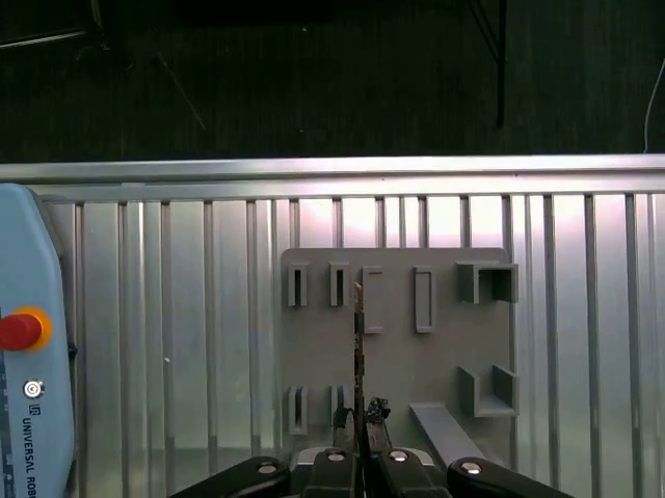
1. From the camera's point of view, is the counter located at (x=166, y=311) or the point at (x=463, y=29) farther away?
The more distant is the point at (x=463, y=29).
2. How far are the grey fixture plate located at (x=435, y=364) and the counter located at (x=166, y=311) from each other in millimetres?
The distance is about 250 millimetres.
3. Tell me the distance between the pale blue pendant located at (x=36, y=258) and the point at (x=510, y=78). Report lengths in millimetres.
Roughly 1277 millimetres.
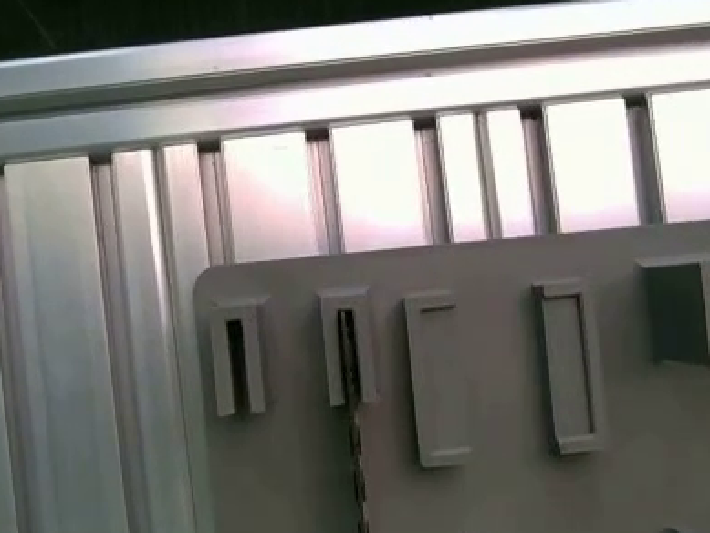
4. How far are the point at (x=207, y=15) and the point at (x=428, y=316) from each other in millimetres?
The distance is about 942 millimetres.
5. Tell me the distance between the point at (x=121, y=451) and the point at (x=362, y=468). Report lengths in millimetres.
Roughly 86 millimetres.
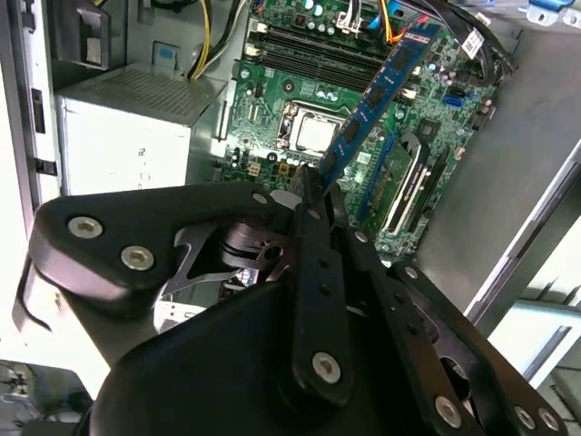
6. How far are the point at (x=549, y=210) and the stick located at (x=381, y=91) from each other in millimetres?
The distance is about 166 millimetres.
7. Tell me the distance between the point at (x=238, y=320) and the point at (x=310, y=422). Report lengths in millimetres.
Roughly 24 millimetres.
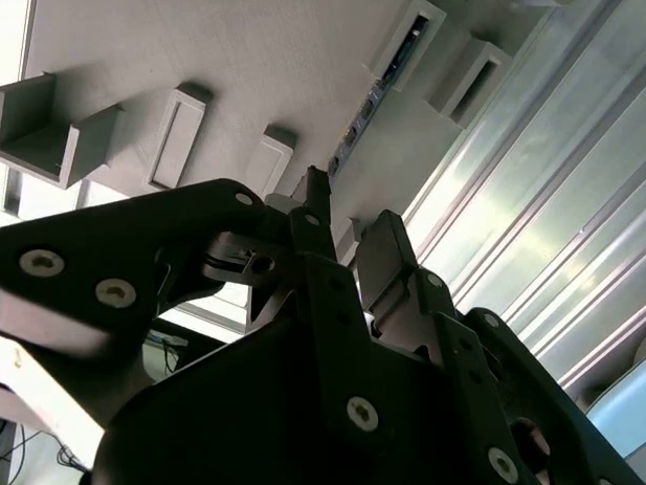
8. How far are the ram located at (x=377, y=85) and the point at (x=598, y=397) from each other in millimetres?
The distance is about 258 millimetres.
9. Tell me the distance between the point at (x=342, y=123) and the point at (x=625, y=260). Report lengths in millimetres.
Roughly 197 millimetres.
